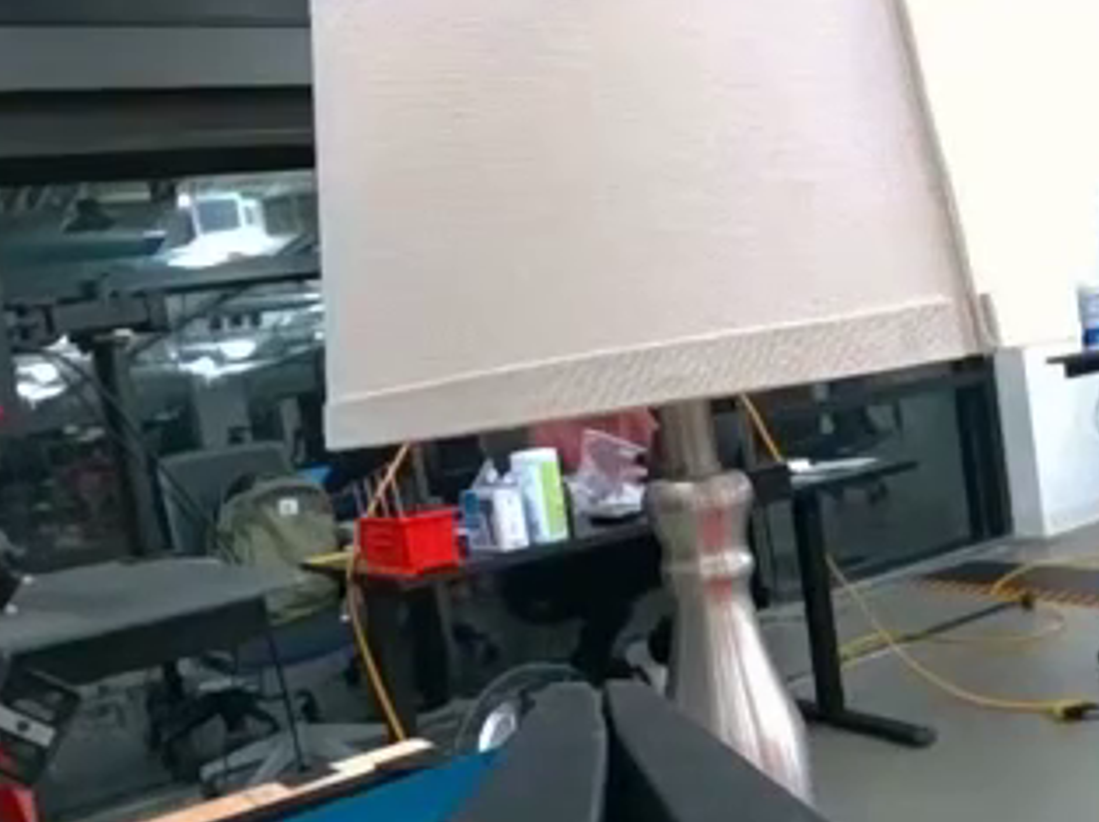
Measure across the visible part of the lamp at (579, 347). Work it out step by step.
Physical span ≈ 19.2 cm
Edge pixels: (327, 356), (975, 333)
Apparent span = sqrt((975 - 327)^2 + (356 - 333)^2) = 648 px
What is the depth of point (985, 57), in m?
0.32
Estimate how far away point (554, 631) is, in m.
3.08
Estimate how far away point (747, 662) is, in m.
0.40
